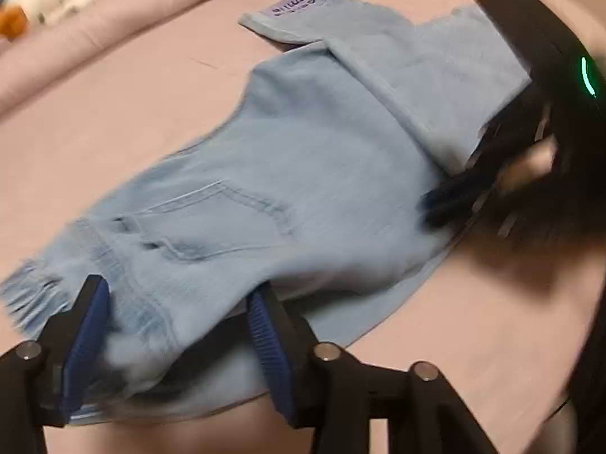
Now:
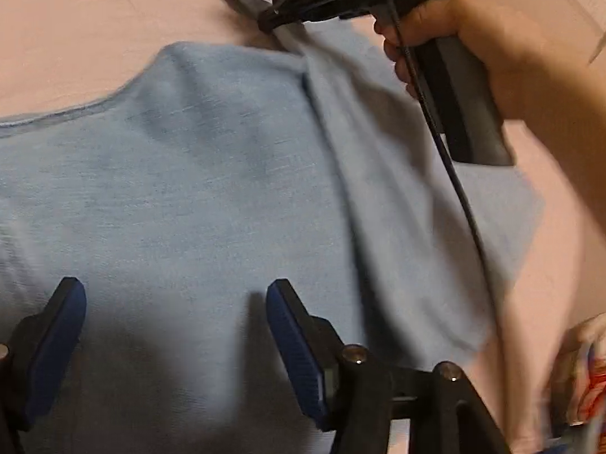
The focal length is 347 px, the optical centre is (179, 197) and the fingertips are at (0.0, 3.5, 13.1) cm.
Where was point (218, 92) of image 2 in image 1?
[289, 79]
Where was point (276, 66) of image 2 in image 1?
[311, 51]
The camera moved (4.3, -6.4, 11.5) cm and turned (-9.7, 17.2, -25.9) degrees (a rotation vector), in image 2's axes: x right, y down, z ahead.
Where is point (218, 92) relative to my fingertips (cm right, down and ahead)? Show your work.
Same point in image 1: (289, 79)
Lens distortion: too large to triangulate
Depth ~ 15.5 cm
Right of the camera ~ 1.8 cm
Down from the camera ~ -4.9 cm
From the fingertips = (right, down, depth) - fingertips = (1.8, -4.9, 15.5) - (0.0, 3.5, 13.1) = (1.8, -8.4, 2.4) cm
If I closed now, would that point be between the fingertips? no
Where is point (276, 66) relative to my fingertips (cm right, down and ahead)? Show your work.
Same point in image 1: (311, 51)
Lens distortion: too large to triangulate
Depth ~ 17.8 cm
Right of the camera ~ 5.4 cm
Down from the camera ~ -7.3 cm
From the fingertips = (right, down, depth) - fingertips = (5.4, -7.3, 17.8) - (0.0, 3.5, 13.1) = (5.4, -10.8, 4.7) cm
If I closed now, would that point be between the fingertips? no
